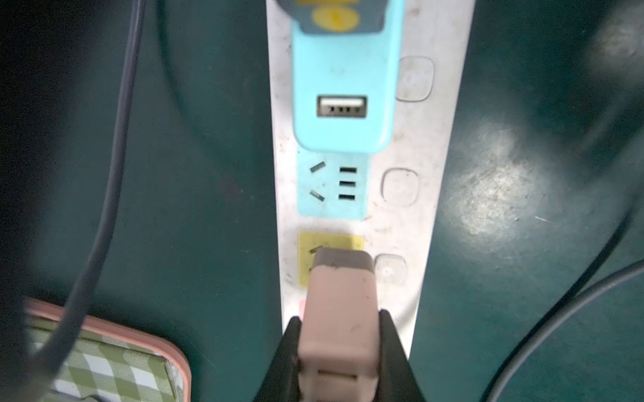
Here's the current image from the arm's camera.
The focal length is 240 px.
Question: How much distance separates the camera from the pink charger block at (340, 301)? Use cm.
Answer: 8.4 cm

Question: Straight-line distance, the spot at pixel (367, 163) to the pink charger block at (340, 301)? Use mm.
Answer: 54 mm

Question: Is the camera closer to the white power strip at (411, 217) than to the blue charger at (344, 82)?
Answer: no

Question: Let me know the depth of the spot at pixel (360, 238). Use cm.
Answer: 11.7 cm

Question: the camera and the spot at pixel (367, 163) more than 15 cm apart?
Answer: no

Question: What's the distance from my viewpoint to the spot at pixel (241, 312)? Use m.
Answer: 0.188 m

